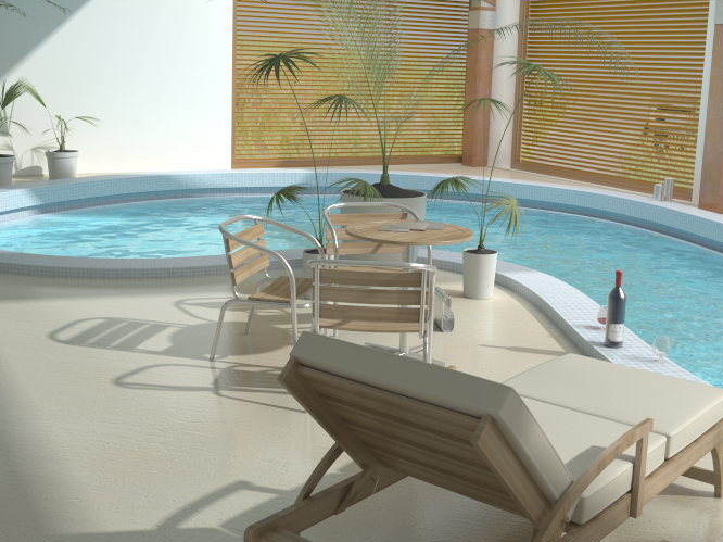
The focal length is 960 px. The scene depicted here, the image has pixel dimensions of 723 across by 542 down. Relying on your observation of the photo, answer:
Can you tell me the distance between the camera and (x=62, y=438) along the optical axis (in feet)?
13.6

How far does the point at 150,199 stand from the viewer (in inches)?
494

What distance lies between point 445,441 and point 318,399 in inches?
17.0

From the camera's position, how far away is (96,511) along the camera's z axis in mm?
3522

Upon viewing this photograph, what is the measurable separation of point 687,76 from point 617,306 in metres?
8.07

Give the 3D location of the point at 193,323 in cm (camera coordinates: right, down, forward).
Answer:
(-103, 32, 597)

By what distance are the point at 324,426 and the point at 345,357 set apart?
1.07 ft

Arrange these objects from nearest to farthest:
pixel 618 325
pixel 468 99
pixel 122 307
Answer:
pixel 618 325, pixel 122 307, pixel 468 99

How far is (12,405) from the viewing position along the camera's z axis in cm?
451

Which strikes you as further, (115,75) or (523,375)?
(115,75)

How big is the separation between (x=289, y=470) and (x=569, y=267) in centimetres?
584

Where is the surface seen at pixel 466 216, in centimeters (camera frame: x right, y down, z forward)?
(132, -69, 1207)

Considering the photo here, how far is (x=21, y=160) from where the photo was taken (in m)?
12.4

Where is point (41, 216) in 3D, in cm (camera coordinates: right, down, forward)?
(-365, -62, 1107)

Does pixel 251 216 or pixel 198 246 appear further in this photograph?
pixel 198 246

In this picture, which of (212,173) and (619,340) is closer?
(619,340)

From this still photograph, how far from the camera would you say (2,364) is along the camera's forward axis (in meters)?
5.09

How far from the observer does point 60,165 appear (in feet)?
39.6

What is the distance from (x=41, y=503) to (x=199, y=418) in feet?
3.18

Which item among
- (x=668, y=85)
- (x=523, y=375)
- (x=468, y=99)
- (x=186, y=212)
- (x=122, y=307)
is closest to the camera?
(x=523, y=375)

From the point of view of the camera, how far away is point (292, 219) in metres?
11.4

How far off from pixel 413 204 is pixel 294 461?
340cm

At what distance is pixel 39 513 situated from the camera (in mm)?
3494
